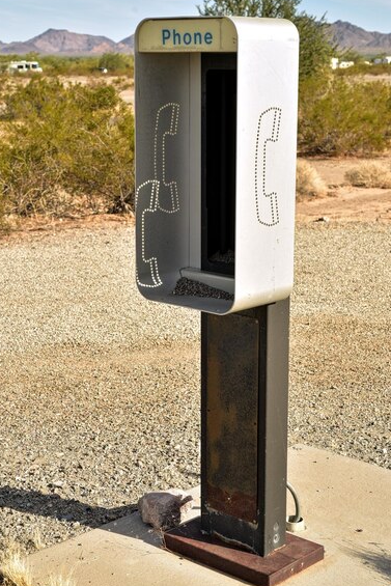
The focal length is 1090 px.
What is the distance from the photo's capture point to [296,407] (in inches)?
308

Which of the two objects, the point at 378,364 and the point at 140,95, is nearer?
the point at 140,95

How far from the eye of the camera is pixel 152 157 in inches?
203

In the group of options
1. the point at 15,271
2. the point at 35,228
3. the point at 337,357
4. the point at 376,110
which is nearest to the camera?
the point at 337,357

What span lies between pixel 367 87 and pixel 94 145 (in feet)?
55.1

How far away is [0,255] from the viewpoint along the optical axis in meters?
13.9

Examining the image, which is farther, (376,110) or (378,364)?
(376,110)

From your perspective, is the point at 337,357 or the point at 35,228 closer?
the point at 337,357

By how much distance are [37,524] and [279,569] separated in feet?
4.79

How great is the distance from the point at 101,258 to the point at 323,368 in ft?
17.7

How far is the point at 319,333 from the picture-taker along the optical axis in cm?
985

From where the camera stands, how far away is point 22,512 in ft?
19.3

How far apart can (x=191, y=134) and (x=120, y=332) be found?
497 cm

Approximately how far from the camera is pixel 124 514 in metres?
5.81

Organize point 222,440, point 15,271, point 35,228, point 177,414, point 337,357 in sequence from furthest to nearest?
point 35,228, point 15,271, point 337,357, point 177,414, point 222,440

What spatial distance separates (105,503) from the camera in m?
5.98

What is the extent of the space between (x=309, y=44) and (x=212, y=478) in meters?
30.1

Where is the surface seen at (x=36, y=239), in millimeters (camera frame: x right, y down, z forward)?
(-2193, -745, 15080)

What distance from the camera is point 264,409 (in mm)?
4794

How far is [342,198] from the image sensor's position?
1972cm

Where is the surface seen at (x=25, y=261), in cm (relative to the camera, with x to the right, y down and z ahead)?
(-210, -38, 1346)

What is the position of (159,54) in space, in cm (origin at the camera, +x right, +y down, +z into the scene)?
(-17, -111, 507)

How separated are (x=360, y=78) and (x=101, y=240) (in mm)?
23967
